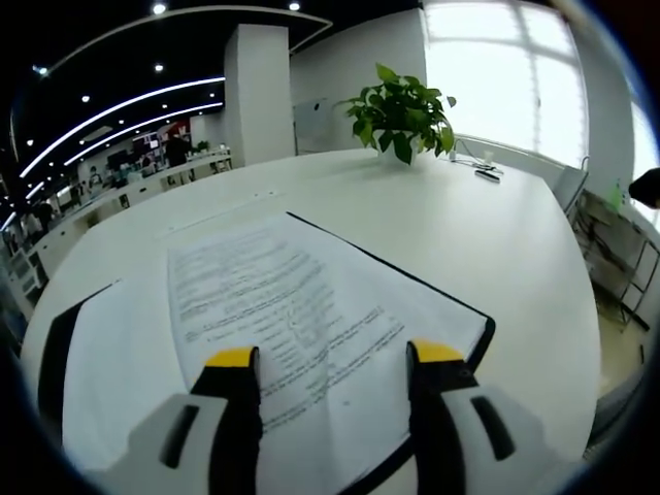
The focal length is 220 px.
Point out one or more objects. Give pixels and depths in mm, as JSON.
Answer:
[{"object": "printed page", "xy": [290, 310], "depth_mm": 147}]

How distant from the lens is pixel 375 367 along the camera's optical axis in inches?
4.08

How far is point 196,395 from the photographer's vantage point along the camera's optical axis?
53 mm

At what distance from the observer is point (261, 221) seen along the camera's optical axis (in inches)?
11.65

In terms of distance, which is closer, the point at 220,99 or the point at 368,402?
the point at 368,402

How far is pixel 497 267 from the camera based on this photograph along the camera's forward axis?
7.52 inches

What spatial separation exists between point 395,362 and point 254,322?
96 mm

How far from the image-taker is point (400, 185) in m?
0.476

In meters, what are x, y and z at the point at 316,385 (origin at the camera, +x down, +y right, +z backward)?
(0.072, -0.009, -0.098)

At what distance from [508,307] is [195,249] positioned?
34.6cm

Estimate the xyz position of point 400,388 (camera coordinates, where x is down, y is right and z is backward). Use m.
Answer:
(0.072, 0.035, -0.090)

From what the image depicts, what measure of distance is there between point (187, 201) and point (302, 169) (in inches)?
14.99

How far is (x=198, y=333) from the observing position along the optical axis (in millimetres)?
127

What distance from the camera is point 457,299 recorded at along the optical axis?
0.521 ft

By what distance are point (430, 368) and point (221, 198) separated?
52.5 cm

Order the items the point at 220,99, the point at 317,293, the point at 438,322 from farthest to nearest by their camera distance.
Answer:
the point at 220,99, the point at 317,293, the point at 438,322

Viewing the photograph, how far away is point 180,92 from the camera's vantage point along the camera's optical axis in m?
3.475

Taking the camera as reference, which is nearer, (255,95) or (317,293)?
(317,293)
